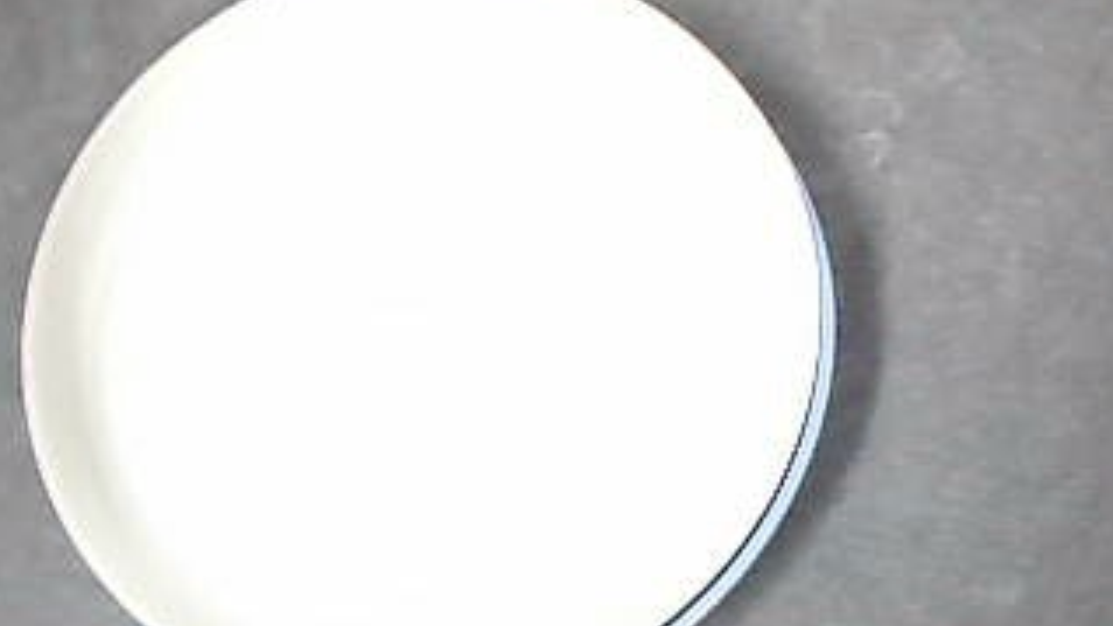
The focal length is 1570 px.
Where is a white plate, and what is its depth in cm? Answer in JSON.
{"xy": [428, 337], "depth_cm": 42.6}
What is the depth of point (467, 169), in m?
0.44
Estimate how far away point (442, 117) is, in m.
0.44
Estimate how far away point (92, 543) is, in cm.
40.3
